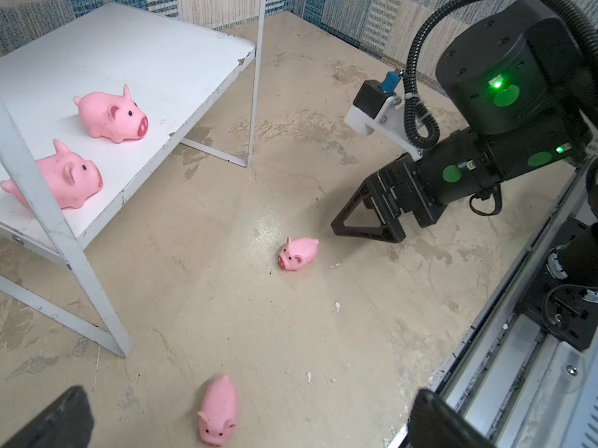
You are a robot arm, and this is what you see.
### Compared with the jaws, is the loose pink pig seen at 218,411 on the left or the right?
My answer: left.

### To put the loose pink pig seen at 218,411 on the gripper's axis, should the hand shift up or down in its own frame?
Move down.

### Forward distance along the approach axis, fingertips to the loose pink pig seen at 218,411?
About 11.0 cm.

